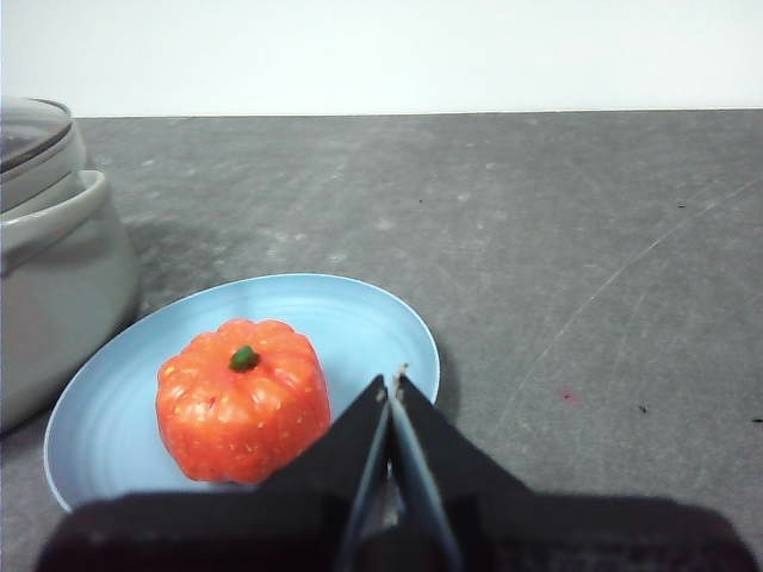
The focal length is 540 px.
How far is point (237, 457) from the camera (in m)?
0.23
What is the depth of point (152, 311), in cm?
39.3
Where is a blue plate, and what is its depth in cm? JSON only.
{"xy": [347, 323], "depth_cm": 34.8}
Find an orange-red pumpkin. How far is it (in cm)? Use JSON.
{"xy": [241, 399], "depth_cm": 23.0}
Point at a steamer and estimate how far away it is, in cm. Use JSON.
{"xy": [54, 287], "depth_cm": 28.0}
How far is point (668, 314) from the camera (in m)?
0.34
